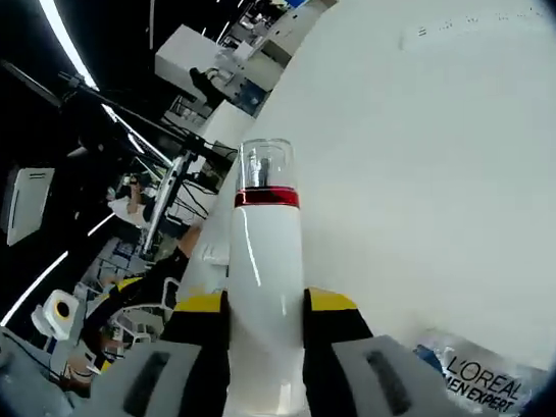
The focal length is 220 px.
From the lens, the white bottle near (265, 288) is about 9.3 centimetres away.
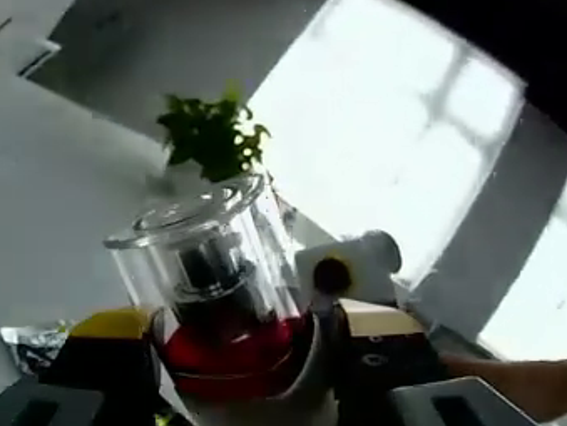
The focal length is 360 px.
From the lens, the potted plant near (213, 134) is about 96.9 centimetres away.
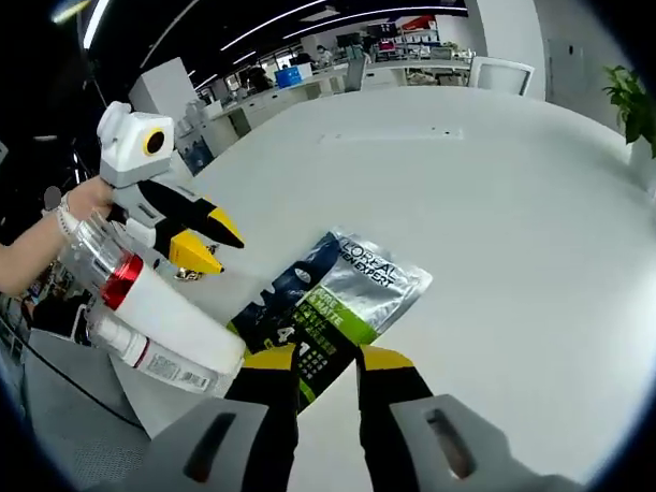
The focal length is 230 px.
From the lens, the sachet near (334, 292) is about 18.7 centimetres away.
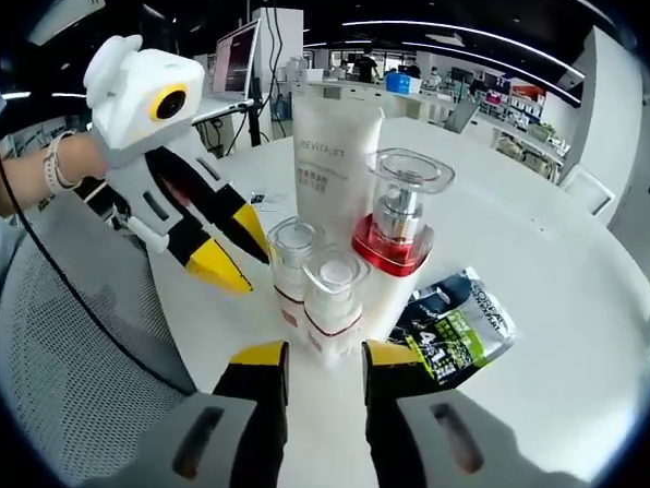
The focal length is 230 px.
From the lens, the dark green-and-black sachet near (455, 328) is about 19.7 centimetres away.
